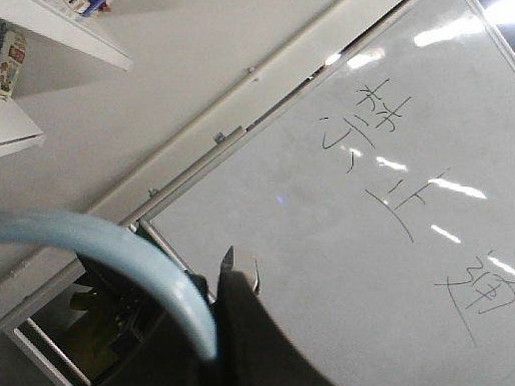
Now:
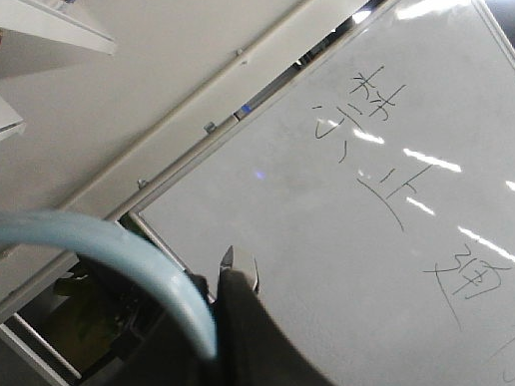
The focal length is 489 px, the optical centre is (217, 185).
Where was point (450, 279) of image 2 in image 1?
[463, 293]
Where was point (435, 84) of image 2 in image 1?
[442, 95]
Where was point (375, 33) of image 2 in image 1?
[380, 46]
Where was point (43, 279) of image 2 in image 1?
[56, 285]
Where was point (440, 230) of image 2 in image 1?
[451, 242]
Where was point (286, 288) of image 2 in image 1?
[295, 299]
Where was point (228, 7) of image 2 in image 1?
[240, 27]
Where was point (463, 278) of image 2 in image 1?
[476, 292]
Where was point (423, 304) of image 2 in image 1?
[435, 318]
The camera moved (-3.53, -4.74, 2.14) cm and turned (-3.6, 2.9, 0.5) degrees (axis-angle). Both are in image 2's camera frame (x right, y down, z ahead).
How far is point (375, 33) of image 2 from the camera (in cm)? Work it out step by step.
Same point in image 1: (380, 46)
Lens distortion: small
Without the rotation = (380, 46) rotated by (3.6, -2.9, -0.5) degrees = (355, 13)
Parallax in x = 355 - 375 = -20 px
Pixels from centre = 355 - 217 = 138 px
Depth = (focal length * move right - pixels from centre * move ahead) / parallax = (489 * (-3.53) - 138 * 2.14) / (-20) = (-1726.17 - 295.32) / (-20) = -2021.49 / (-20) = 101.1 cm
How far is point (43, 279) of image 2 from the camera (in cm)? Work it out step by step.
Same point in image 1: (56, 285)
Lens distortion: small
Without the rotation = (56, 285) rotated by (3.6, -2.9, -0.5) degrees = (31, 256)
Parallax in y = 256 - 279 = -23 px
Pixels from centre = 256 - 185 = 71 px
Depth = (focal length * move down - pixels from centre * move ahead) / parallax = (489 * (-4.74) - 71 * 2.14) / (-23) = (-2317.86 - 151.94) / (-23) = -2469.8 / (-23) = 107.4 cm
